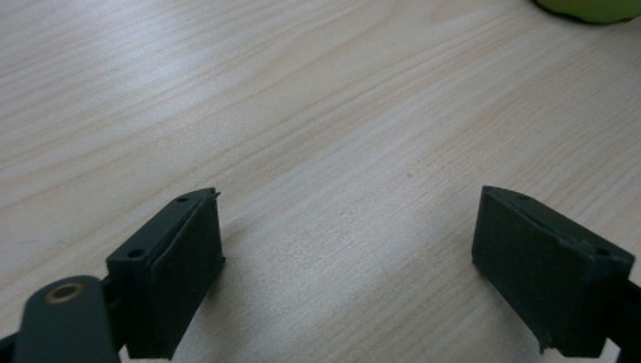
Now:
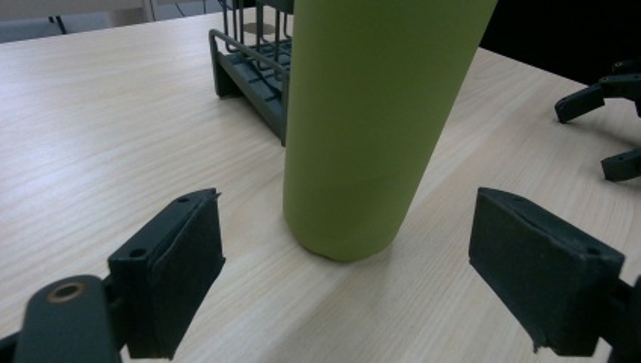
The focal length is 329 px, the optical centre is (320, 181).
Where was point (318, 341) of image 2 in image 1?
[572, 88]
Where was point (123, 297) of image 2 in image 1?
on the gripper
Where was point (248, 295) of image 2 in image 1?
[486, 45]
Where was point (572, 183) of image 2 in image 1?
out of view
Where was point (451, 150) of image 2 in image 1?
out of view
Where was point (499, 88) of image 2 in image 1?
out of view
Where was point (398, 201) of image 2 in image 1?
out of view
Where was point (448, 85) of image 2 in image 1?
out of view
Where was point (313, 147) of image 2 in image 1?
out of view
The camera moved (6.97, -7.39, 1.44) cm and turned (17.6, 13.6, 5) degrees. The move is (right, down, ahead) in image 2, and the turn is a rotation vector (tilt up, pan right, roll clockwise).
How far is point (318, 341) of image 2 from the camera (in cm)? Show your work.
Match in image 1: (572, 88)
Lens distortion: small
Corrected for the turn = (572, 88) rotated by (-17.6, -13.6, -5) degrees = (455, 182)
Disparity in y = 182 − 341 = -159 px
Pixels from centre = 182 − 181 = 1 px
Depth = (focal length × move down − pixels from centre × move ahead) / disparity = (329 × (-7.39) − 1 × 1.44) / (-159) = (-2431.31 − 1.44) / (-159) = -2432.75 / (-159) = 15.3 cm
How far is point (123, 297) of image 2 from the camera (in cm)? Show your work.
Match in image 1: it moves with the camera, so can't triangulate
Depth ≈ 6.3 cm
